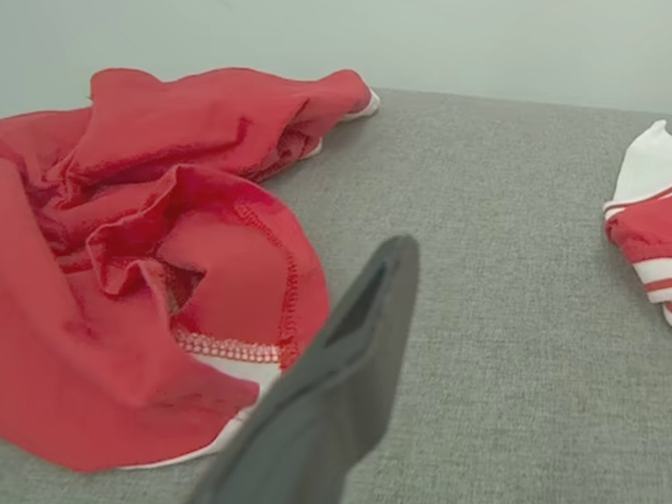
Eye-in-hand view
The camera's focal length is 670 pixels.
Operator: what is distance of the surface at [179, 56] to the camera
Report lengths in inches. Roughly is fine. Write numbers in words.
Robot: twenty-seven inches
Operator: what is distance of the surface at [554, 338] to the camera
Report lengths in inches. Roughly is fine. Write numbers in words.
Robot: nine inches
Operator: what is distance of the surface at [179, 66] to the camera
Report lengths in inches. Roughly is fine. Write numbers in words.
Robot: twenty-seven inches
Operator: what is distance of the surface at [125, 210] to the camera
Report lengths in inches. Roughly is fine. Write numbers in words.
Robot: twelve inches
